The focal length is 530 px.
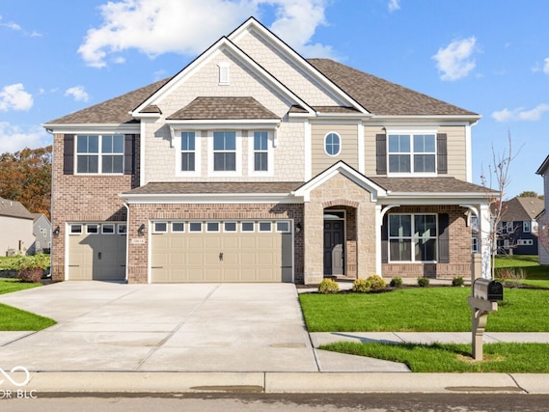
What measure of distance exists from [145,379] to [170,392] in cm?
52

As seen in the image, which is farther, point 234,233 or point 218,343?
point 234,233

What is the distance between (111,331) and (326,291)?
796cm

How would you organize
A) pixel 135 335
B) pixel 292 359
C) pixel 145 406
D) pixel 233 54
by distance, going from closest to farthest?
pixel 145 406 → pixel 292 359 → pixel 135 335 → pixel 233 54

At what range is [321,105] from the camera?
2302cm

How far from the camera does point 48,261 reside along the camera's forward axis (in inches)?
1064

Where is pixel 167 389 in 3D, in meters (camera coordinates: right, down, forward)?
(-1.44, 2.46, 7.14)

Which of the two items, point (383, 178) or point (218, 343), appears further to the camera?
point (383, 178)

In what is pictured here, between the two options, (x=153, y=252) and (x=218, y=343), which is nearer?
(x=218, y=343)

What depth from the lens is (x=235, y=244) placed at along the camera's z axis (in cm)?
2077

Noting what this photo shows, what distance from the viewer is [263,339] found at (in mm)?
10069

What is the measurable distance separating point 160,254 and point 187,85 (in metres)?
7.20

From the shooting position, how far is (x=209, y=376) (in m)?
7.47

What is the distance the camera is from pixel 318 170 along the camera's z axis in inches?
875

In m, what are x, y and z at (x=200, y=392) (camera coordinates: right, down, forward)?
(-0.98, 2.46, 7.02)

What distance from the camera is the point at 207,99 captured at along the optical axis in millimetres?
22243

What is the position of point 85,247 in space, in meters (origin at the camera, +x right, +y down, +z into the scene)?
(-8.00, 1.75, 22.44)

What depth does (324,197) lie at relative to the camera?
2011cm

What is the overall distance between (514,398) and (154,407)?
4.50 meters

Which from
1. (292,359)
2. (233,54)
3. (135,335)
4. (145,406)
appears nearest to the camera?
(145,406)

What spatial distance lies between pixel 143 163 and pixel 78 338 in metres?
12.7

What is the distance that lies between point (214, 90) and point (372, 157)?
7.33m

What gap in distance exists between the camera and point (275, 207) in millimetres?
20720
